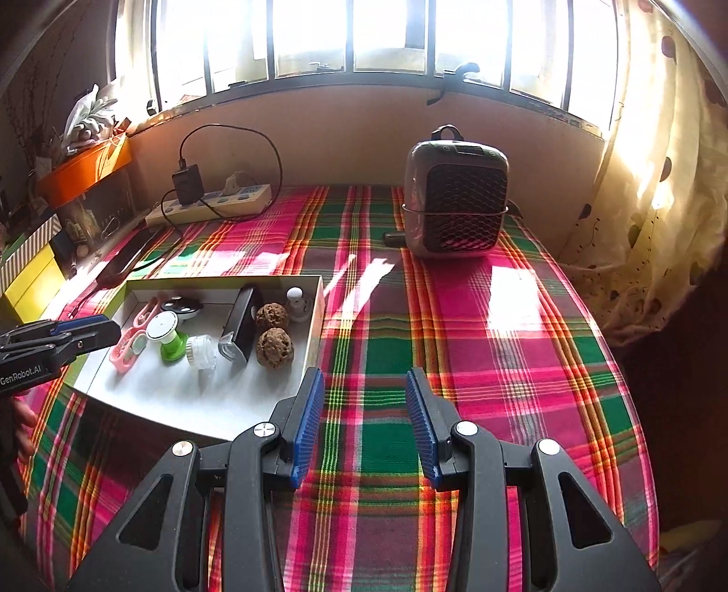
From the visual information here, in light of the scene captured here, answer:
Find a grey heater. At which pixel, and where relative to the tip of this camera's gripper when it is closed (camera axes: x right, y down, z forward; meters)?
(455, 201), offset (0.092, -0.141, 0.125)

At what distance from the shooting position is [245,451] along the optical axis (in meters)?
0.065

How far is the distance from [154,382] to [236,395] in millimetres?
87

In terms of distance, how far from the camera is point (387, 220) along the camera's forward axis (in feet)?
1.264

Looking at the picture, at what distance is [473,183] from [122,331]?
16.06 inches

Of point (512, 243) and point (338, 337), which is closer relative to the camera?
point (338, 337)

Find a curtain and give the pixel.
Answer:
(660,204)

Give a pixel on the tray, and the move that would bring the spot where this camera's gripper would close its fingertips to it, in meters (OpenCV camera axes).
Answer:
(218, 282), offset (-0.135, -0.059, 0.108)

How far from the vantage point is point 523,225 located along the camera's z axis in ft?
1.307

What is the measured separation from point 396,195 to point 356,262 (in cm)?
21.9

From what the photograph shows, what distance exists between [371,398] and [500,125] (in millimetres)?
494

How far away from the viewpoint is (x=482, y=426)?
0.560ft

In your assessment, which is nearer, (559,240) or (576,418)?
(576,418)

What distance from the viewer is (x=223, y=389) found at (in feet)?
0.627

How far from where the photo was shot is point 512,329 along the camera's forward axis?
9.29 inches

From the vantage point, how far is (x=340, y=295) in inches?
10.57

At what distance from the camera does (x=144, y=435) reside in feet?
0.504

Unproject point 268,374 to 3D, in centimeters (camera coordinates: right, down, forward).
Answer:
(-7.2, 5.3, 20.3)

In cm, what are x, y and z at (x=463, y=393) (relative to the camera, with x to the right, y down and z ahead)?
(7.5, 6.5, 19.1)

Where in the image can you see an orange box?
(87, 174)

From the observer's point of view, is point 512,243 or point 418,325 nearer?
point 418,325
